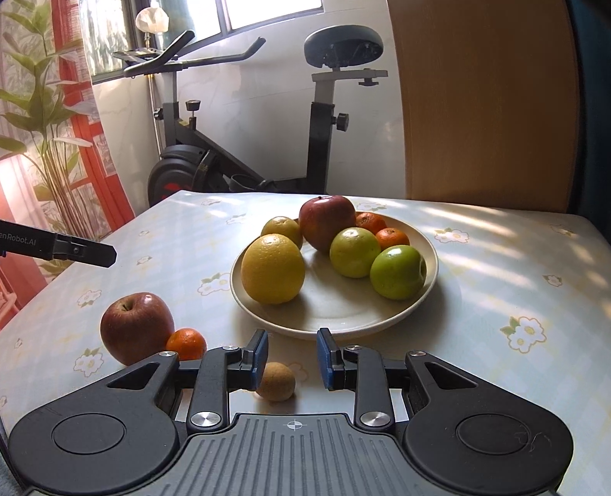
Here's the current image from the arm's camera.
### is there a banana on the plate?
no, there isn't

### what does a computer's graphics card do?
it processes and renders the images shown on the screen.

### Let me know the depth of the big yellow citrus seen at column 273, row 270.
23.5 cm.

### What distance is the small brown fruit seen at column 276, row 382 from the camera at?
16.8 cm.

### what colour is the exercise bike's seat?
black

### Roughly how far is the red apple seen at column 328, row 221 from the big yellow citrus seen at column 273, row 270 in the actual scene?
8.2 cm.

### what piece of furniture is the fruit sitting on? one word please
table

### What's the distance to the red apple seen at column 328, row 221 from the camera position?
28.5 cm.

